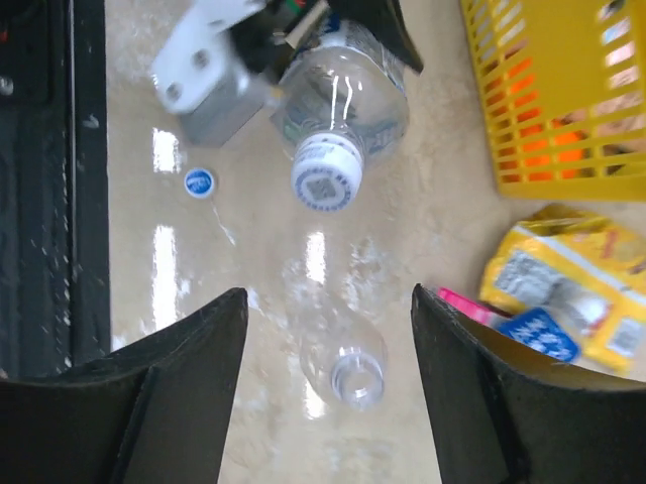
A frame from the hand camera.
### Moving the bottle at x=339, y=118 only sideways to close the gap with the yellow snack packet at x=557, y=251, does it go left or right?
right

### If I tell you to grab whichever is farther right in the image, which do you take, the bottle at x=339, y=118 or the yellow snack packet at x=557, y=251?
the yellow snack packet

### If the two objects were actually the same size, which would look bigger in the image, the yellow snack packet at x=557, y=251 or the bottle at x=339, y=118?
the bottle

